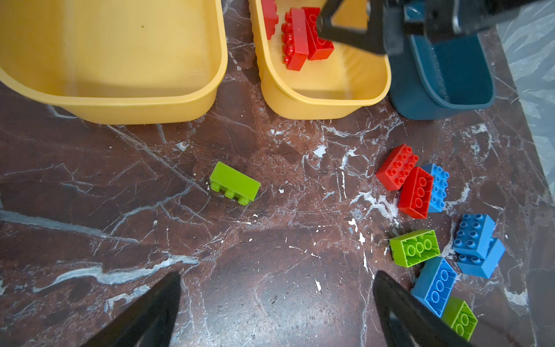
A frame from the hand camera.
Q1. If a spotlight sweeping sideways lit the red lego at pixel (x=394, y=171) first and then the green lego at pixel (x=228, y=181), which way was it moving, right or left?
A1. Left.

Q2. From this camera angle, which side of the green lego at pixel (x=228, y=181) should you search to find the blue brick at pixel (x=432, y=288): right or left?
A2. Right.

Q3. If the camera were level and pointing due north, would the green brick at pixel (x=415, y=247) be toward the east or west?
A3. East.

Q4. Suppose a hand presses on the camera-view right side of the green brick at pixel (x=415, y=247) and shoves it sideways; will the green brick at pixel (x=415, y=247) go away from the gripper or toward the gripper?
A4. Toward the gripper.

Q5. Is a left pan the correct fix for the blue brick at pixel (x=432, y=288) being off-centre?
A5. No.

